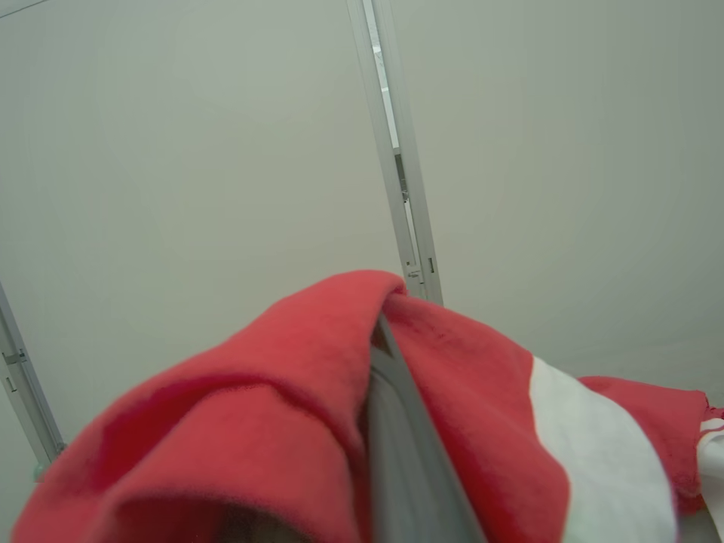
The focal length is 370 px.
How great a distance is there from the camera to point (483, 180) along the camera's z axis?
81.9cm

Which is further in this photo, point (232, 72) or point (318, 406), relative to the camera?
point (232, 72)

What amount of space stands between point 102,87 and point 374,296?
0.949m

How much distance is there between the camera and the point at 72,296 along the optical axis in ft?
2.660

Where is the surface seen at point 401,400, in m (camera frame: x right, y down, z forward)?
(0.008, 0.026, 0.075)

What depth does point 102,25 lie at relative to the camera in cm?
72.3

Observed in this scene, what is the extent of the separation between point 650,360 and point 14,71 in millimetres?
1300

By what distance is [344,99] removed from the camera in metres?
0.781

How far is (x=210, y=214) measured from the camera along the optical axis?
2.632 ft

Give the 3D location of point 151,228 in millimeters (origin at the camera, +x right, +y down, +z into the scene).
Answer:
(-479, -98, 798)

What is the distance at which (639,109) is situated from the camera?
80.6 centimetres

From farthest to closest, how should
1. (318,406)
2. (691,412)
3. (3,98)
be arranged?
(3,98) → (691,412) → (318,406)

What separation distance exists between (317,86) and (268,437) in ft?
2.730

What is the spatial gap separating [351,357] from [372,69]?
82.6 cm

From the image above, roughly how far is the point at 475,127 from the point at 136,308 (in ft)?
2.835

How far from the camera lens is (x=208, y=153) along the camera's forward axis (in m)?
0.781

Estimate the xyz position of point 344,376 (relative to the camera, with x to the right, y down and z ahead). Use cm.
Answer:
(-0.4, 2.1, 7.4)

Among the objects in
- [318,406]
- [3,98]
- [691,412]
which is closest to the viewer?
[318,406]

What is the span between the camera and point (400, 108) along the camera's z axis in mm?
790

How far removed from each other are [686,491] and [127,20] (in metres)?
1.097

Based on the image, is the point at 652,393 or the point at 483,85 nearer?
the point at 652,393

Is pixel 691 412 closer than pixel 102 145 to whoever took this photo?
Yes

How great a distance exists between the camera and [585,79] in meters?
0.793
